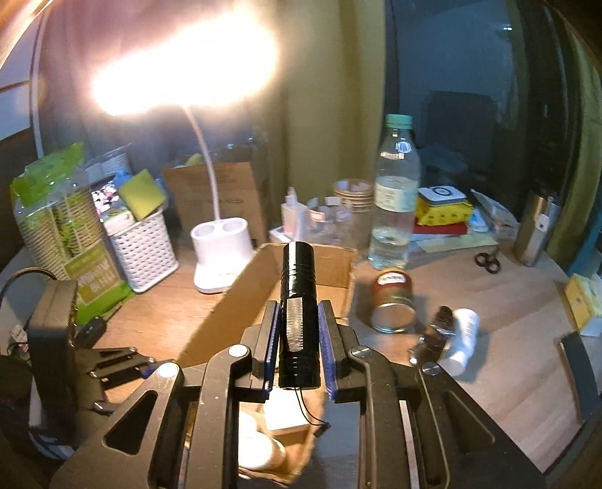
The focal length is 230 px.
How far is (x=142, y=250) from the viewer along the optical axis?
1.000ft

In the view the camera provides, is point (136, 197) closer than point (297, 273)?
No

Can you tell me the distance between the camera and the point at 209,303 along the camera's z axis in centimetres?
31.1

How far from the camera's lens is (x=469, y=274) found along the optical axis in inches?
12.54

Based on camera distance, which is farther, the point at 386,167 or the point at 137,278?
the point at 137,278

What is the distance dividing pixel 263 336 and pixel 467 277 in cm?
37.7

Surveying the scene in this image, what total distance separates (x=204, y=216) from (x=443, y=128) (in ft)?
2.017

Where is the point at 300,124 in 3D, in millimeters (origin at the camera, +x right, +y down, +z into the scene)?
(6, -226, 391)

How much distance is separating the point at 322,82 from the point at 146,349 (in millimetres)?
505

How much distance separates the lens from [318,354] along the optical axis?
0.100 meters

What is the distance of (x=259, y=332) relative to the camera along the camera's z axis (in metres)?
0.091

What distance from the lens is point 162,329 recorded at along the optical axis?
268 mm

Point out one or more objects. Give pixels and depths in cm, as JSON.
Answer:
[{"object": "white tube", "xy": [463, 339], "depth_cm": 18.5}, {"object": "watch", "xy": [438, 331], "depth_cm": 18.1}, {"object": "tin can", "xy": [392, 301], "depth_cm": 23.2}, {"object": "box", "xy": [226, 305], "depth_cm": 23.3}, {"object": "black flashlight", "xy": [298, 301], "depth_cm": 11.3}]

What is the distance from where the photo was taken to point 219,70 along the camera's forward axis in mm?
305

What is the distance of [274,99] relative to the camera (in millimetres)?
369

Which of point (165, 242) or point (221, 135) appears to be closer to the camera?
point (165, 242)

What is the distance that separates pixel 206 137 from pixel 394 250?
39.1 centimetres

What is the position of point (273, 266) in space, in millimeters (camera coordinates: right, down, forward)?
(-34, 29, 327)
